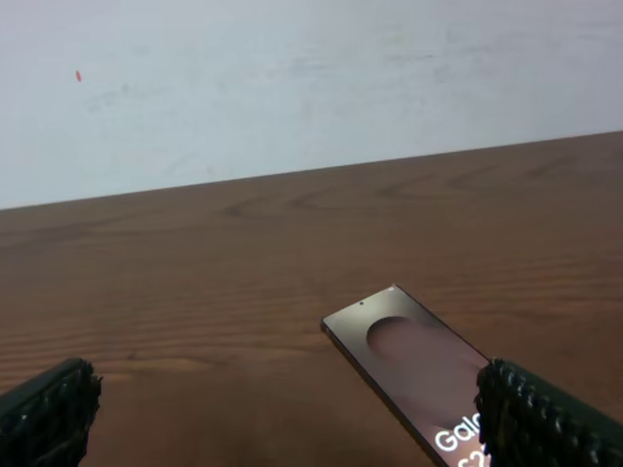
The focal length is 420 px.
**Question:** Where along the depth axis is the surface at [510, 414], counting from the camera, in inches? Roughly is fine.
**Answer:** 3 in

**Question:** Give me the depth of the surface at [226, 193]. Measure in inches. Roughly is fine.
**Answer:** 23 in

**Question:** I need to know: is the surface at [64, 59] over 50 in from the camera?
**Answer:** No

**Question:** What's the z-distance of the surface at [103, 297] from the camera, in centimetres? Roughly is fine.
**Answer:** 39 cm

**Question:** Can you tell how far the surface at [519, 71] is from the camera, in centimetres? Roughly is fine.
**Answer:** 60 cm

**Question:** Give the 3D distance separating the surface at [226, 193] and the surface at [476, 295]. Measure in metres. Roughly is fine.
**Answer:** 0.35 m

